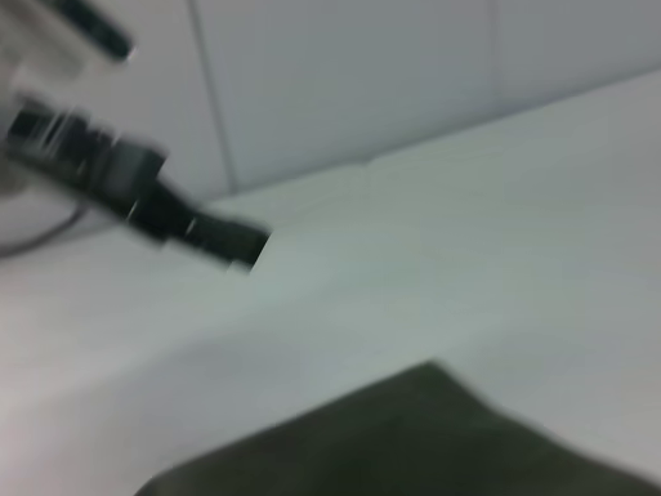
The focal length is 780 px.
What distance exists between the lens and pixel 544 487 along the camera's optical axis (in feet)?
1.221

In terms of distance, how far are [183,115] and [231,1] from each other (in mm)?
135

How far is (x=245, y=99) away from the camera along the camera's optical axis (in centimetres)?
90.3

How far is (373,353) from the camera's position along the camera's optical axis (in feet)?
1.697

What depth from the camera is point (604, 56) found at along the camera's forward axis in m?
1.112

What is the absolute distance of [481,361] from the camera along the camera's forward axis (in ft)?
1.596

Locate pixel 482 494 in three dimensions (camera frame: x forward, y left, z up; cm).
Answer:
(37.4, -7.3, -11.7)

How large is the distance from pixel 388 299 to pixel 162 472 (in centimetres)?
22.6

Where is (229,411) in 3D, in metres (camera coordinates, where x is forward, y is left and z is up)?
(0.481, 0.061, -0.100)

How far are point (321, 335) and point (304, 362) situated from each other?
1.53 inches

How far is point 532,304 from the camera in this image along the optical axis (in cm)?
54.8

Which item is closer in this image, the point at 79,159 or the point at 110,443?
the point at 79,159

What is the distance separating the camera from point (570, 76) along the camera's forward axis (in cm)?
109.7

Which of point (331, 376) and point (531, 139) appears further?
point (531, 139)

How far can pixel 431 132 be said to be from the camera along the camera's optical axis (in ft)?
3.359

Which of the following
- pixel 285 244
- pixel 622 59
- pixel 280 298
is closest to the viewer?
pixel 280 298

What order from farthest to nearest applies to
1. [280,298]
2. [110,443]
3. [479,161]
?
[479,161] → [280,298] → [110,443]

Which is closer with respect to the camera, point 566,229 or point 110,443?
point 110,443

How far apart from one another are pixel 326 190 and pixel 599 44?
498 mm

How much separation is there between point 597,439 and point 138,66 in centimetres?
63.2

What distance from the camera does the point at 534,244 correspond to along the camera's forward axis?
2.114 ft

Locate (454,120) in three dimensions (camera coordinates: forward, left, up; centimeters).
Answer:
(103.5, -16.4, 17.0)

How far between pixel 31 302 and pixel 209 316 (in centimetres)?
18.9
